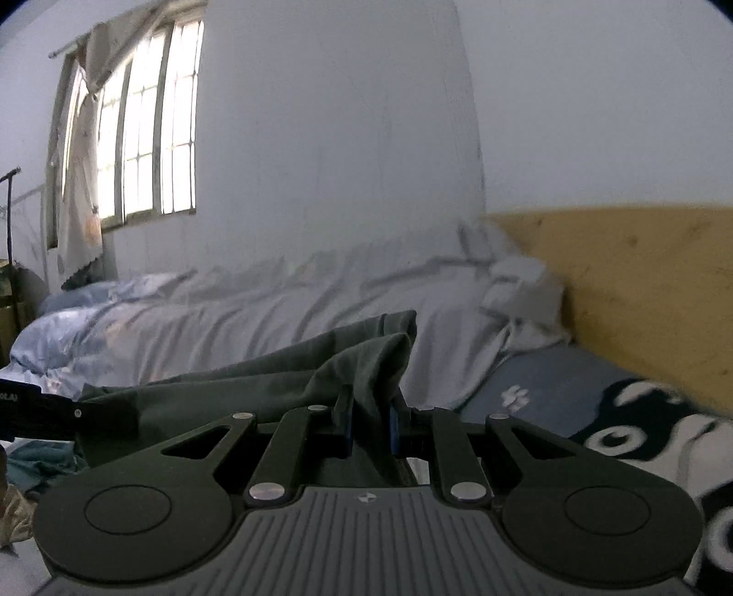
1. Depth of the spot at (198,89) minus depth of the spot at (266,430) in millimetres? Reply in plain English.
Around 999mm, I think.
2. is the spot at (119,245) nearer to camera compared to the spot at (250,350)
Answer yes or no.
No.
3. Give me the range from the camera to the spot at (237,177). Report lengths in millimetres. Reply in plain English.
1170mm or so.
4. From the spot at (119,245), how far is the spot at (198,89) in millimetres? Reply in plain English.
~742mm
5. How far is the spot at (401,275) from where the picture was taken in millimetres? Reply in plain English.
Somewhere near 866mm.
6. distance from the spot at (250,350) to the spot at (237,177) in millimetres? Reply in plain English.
Approximately 761mm.
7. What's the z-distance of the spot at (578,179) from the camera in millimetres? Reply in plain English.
It's roughly 656mm from the lens.
